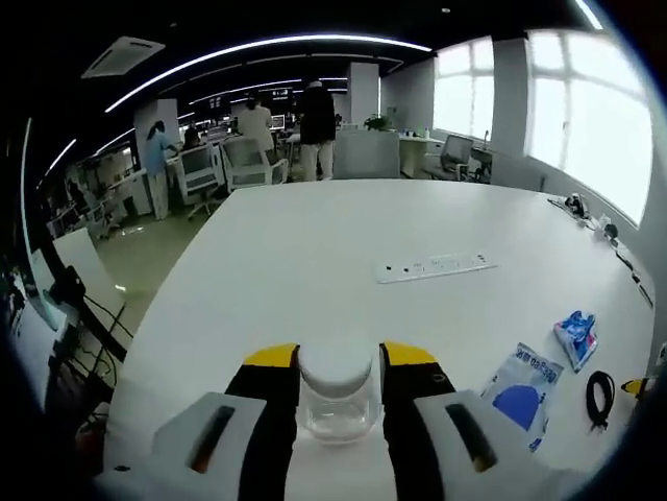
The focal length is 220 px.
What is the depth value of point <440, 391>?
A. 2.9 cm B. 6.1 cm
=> B. 6.1 cm
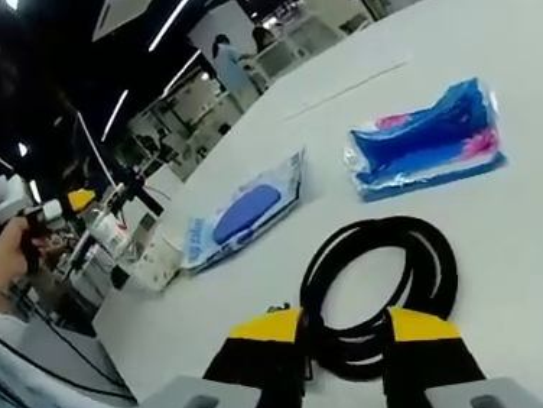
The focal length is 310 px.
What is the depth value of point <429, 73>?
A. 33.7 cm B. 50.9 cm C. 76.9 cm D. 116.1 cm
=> A. 33.7 cm
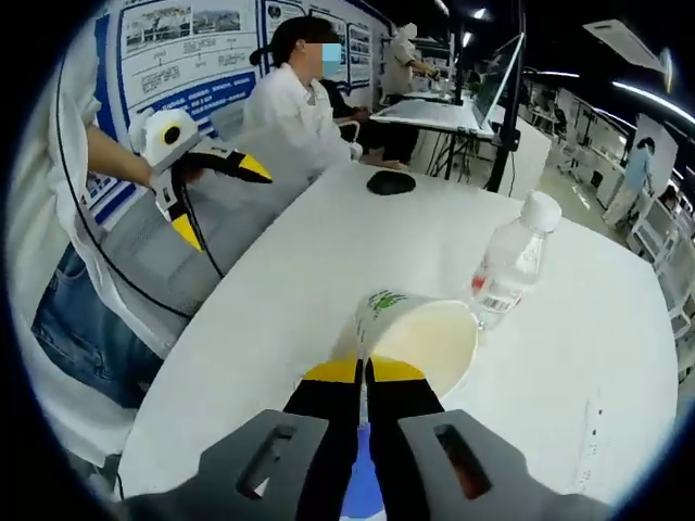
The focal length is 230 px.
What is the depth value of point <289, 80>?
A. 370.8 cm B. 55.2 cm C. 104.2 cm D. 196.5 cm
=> B. 55.2 cm
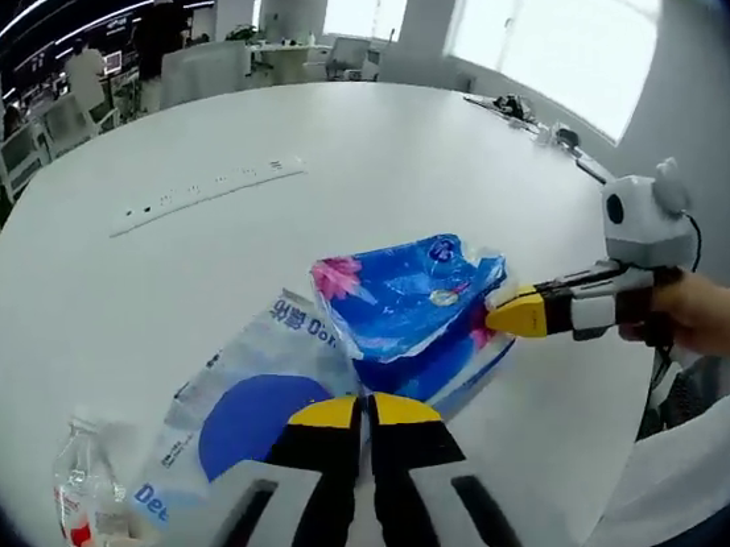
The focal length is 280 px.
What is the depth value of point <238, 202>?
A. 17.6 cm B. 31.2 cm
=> B. 31.2 cm
